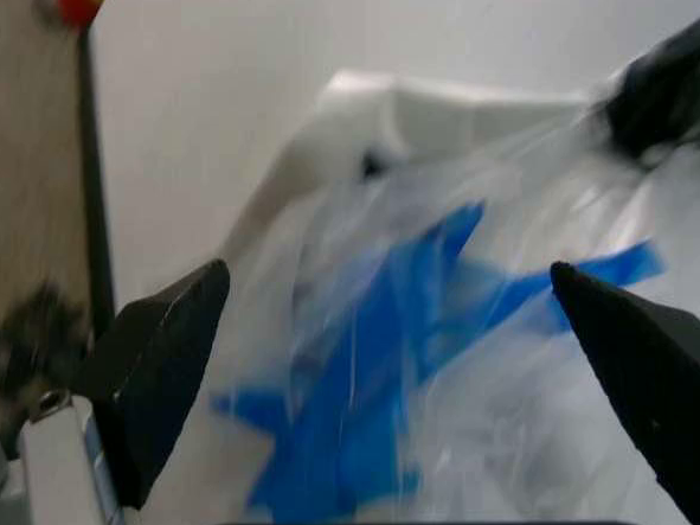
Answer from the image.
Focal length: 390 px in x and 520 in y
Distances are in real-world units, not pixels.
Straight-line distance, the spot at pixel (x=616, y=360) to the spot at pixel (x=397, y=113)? 175 mm
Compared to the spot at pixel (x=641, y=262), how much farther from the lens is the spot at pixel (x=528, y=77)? 57 mm
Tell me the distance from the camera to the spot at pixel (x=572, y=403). 185 mm
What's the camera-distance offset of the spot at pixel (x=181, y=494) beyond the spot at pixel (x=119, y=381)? 305 mm
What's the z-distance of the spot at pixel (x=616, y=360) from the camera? 92 mm
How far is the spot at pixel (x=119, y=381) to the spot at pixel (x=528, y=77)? 273 mm
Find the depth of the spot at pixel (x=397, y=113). 240 mm
